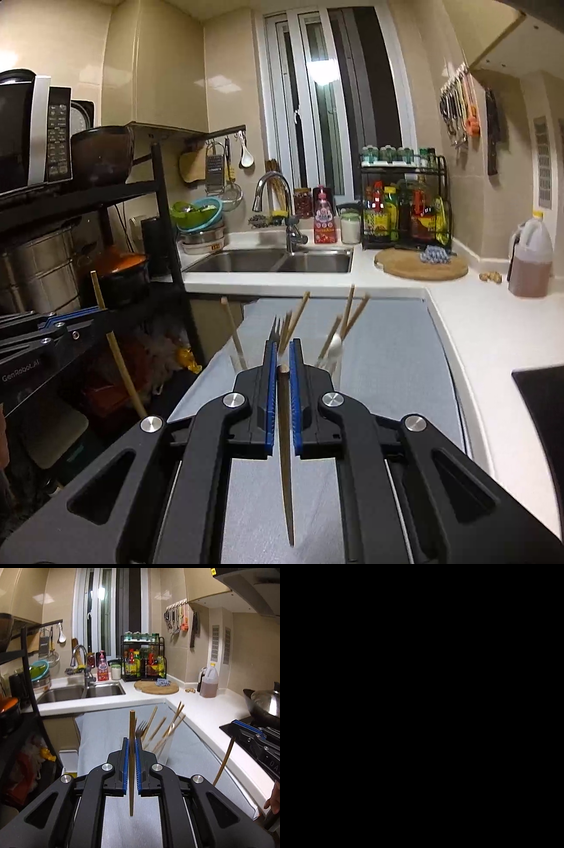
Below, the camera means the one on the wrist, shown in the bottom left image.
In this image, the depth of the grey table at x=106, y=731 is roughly 58.8cm.
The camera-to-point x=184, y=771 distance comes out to 39.5cm.
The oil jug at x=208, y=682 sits 82.3cm from the camera.
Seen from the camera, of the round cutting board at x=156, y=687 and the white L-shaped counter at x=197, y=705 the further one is the round cutting board.
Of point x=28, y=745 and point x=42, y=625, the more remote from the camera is point x=42, y=625.
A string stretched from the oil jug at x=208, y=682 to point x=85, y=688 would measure 96.5cm.
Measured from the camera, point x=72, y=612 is 87.6cm away.
